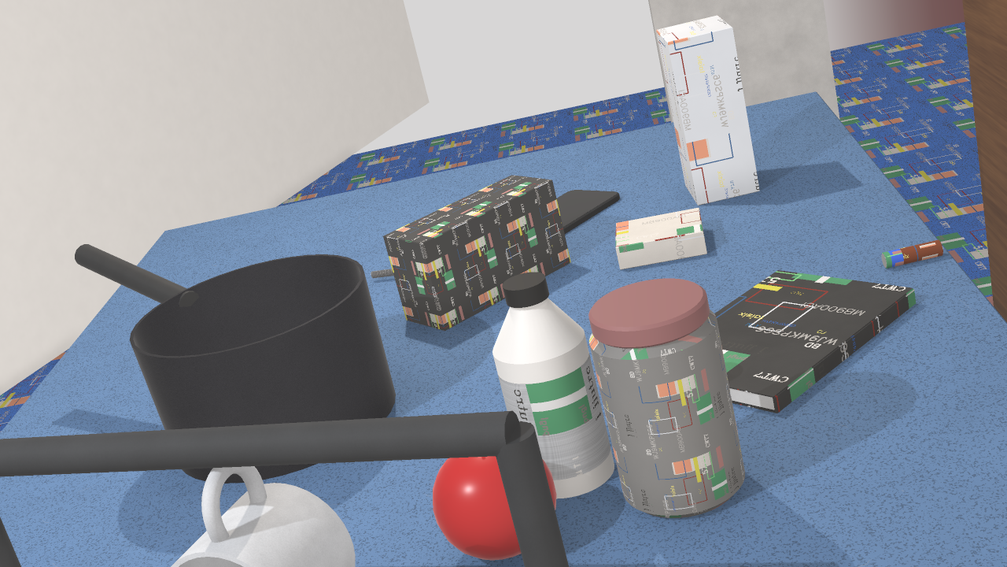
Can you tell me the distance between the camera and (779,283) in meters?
1.131

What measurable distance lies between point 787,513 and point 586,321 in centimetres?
38.5

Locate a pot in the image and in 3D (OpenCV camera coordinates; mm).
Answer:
[266, 372], at (-183, 68, 1008)

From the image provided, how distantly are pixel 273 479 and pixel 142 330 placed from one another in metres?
0.182

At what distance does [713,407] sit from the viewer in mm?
829

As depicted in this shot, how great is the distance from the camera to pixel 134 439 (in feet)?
2.421

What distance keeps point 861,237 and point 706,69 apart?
0.830ft

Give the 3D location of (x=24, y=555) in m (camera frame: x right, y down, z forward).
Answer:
(-0.371, 0.211, 1.015)

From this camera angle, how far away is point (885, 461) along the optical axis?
86.2 cm

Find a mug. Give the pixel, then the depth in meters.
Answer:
(267,528), 0.738 meters

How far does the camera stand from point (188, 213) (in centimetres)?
481.1

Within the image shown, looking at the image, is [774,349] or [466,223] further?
[466,223]

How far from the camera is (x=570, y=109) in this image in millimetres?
5652

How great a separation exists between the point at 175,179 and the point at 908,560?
4.278 metres

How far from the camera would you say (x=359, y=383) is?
106.0 centimetres

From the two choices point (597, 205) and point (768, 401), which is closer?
point (768, 401)

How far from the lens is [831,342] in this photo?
3.304ft

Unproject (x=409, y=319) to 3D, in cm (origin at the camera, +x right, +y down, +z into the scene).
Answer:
(-9.2, 3.5, 128.3)

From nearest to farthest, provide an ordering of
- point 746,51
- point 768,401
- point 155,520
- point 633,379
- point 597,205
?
point 633,379, point 768,401, point 155,520, point 597,205, point 746,51
